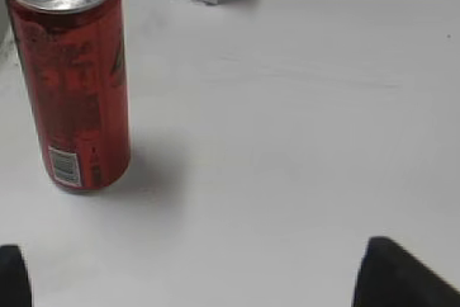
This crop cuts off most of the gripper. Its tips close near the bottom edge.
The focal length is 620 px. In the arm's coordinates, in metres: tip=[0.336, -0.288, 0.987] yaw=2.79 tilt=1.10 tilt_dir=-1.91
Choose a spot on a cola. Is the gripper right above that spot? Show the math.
Cola: at (70, 70)
Spot straight below the gripper: below the picture
Offset right in the picture ≈ -0.060 m
Offset up in the picture ≈ 0.171 m
Picture right, in the arm's axes = (cos(yaw), sin(yaw)) = (cos(2.79), sin(2.79)) = (-0.939, 0.344)
Picture up, in the arm's axes = (-sin(yaw), cos(yaw)) = (-0.344, -0.939)
Move = offset right · picture right + offset up · picture up = -0.060 · (-0.939, 0.344) + 0.171 · (-0.344, -0.939) = (-0.002, -0.181) m
Goal = tip + move = (0.336, -0.288) + (-0.002, -0.181) = (0.334, -0.469) m
Distance to move = √((-0.002)² + (-0.181)²) = 0.181 m
Lined up (within 0.02 m)? 0.181 ≥ 0.02, so no
